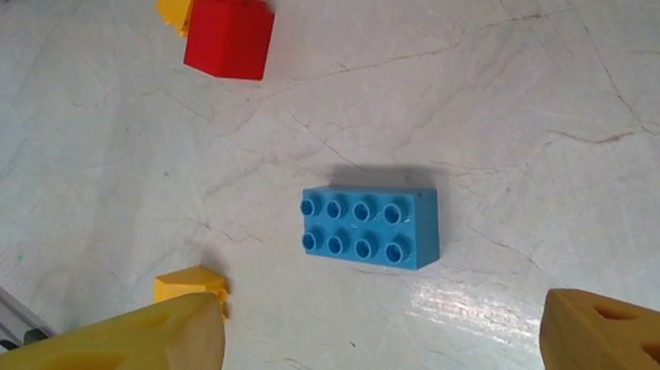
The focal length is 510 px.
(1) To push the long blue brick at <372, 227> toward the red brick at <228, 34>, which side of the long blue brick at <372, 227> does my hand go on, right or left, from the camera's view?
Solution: Right.
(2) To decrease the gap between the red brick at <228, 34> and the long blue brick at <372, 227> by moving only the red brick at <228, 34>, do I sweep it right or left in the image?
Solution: Right.
